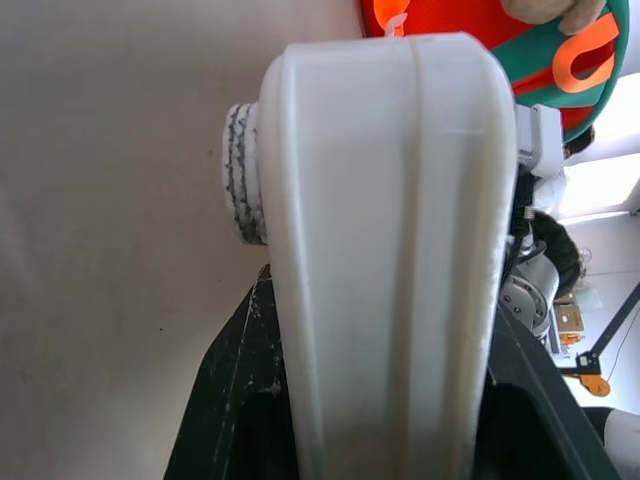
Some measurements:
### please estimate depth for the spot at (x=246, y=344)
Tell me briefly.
The camera is separated from the spot at (x=246, y=344) by 66 millimeters.

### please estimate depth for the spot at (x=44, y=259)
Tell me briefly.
The camera is separated from the spot at (x=44, y=259) by 83 millimeters.

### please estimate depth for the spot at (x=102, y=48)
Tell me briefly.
The camera is separated from the spot at (x=102, y=48) by 104 millimeters.

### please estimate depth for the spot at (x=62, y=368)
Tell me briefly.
The camera is separated from the spot at (x=62, y=368) by 82 millimeters.

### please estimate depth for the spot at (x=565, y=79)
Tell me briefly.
The camera is separated from the spot at (x=565, y=79) by 327 millimeters.

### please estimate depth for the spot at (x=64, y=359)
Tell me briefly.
The camera is separated from the spot at (x=64, y=359) by 82 millimeters.

